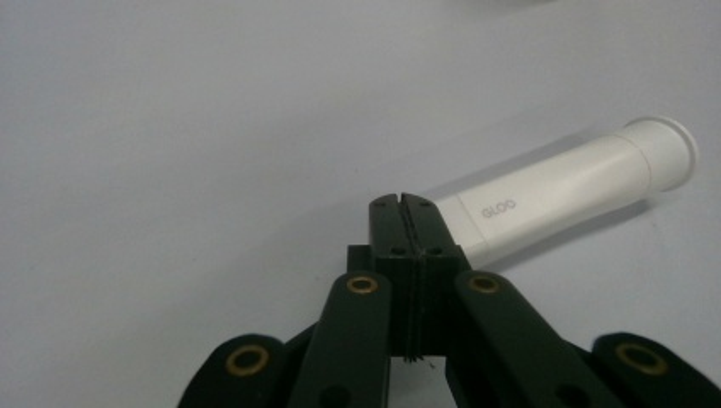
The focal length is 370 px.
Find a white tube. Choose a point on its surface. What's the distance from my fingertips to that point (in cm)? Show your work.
Where the fingertips would meet: at (392, 228), depth ≈ 11.4 cm
White tube: at (636, 162), depth ≈ 11.3 cm
Forward = object depth - fingertip depth = 11.3 - 11.4 = -0.1 cm
Right of the fingertips ≈ 7.6 cm
Down from the fingertips ≈ -2.0 cm
Distance = √(forward² + right² + down²) = √((-0.1)² + 7.6² + (-2.0)²) = 7.9 cm
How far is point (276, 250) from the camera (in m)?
0.118
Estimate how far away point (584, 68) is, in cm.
16.5
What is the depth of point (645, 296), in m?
0.114
